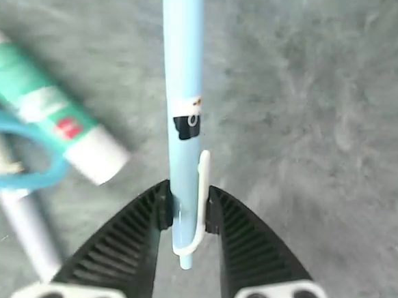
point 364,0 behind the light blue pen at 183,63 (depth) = 28 millimetres
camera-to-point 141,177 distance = 166 millimetres
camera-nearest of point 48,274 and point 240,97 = point 240,97
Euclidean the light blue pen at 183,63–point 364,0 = 84 millimetres
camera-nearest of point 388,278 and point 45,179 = point 45,179
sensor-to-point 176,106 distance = 102 millimetres
